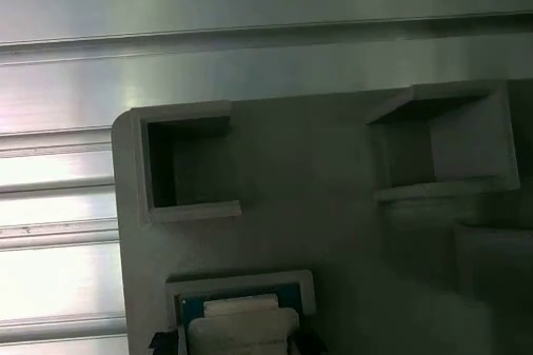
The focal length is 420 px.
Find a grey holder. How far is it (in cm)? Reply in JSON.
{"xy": [443, 141], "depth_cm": 16.6}
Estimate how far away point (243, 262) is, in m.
0.17
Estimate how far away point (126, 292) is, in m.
0.17
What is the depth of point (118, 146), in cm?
17.5
